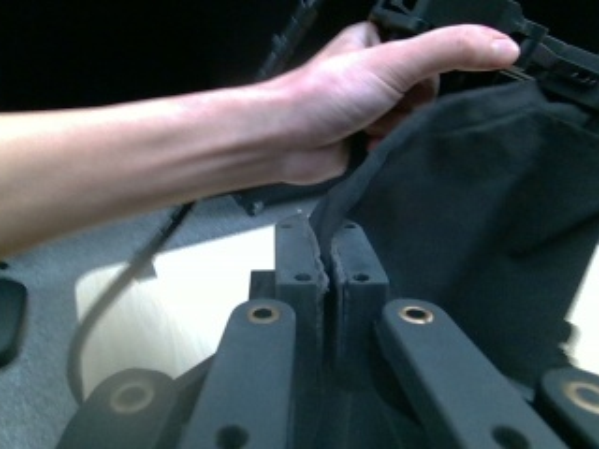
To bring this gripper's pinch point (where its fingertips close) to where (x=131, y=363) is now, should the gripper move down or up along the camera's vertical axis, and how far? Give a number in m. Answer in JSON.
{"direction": "down", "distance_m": 0.114}

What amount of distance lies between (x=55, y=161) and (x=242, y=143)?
89 mm

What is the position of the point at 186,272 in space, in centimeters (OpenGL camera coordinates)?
(-12.7, -5.3, -44.7)

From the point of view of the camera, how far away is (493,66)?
0.186 meters

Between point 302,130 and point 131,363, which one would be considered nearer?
point 302,130

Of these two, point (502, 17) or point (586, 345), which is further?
point (586, 345)

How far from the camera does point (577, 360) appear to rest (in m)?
0.380

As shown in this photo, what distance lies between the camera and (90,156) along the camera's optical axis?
0.187 m

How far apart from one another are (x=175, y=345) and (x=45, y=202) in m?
0.217

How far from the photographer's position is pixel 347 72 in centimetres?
19.2

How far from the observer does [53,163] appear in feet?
0.605

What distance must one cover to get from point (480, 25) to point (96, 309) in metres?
0.383

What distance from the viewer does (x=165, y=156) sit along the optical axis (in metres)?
0.195

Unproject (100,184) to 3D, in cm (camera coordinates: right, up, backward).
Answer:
(-9.7, 2.0, -19.1)

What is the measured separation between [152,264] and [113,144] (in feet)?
0.938

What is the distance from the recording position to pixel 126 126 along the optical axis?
190mm

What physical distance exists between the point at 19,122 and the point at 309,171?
0.147 meters

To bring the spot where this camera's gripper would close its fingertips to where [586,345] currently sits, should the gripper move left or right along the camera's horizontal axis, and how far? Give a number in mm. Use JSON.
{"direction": "right", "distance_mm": 267}

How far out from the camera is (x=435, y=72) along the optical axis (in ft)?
0.630

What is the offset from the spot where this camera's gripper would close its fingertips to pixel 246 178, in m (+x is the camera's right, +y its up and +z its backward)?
(-0.032, 0.033, -0.106)

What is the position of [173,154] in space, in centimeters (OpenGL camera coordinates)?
(-6.2, 3.4, -19.5)

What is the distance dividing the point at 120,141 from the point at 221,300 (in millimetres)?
256

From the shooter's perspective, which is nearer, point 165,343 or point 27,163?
point 27,163

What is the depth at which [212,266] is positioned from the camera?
458mm

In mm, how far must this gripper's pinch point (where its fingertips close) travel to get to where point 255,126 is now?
105
